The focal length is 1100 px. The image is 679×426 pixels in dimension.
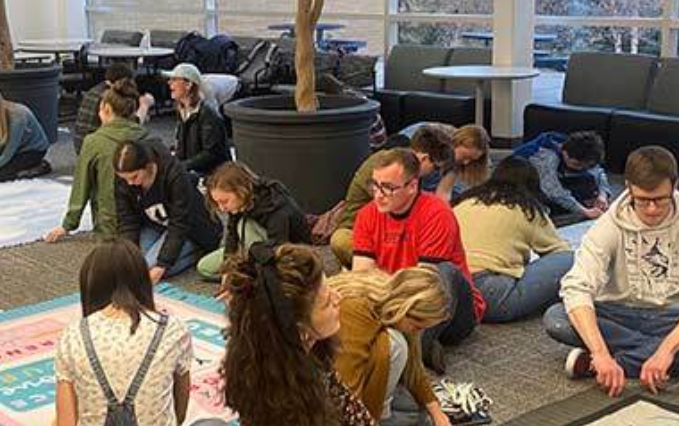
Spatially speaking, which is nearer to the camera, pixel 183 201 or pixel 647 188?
pixel 647 188

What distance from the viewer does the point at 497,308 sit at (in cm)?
491

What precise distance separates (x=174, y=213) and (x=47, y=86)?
13.7ft

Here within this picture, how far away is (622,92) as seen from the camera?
873 cm

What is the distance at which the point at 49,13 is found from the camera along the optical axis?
14856 millimetres

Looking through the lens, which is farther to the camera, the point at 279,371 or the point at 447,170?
the point at 447,170

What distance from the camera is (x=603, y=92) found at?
29.0 ft

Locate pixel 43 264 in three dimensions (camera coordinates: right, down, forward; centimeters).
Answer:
(-161, 28, 594)

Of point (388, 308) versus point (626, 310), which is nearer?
point (388, 308)

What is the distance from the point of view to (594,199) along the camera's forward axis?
6.76 m

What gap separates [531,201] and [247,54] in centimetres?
671

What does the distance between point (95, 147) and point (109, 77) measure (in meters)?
1.13

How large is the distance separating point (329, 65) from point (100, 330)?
702 cm

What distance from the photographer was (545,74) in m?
9.53

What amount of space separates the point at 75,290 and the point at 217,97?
3586 mm

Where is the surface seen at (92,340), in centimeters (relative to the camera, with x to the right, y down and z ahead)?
(-67, 35, 297)

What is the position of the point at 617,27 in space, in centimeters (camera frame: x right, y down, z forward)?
(235, -157, 934)

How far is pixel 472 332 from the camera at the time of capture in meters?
4.69

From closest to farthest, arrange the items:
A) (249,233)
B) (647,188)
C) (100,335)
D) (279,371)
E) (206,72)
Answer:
(279,371)
(100,335)
(647,188)
(249,233)
(206,72)

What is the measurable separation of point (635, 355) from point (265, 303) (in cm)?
210

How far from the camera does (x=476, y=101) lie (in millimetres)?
8882

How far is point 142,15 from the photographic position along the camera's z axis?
14.1m

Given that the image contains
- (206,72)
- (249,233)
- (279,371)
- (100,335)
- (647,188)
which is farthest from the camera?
(206,72)
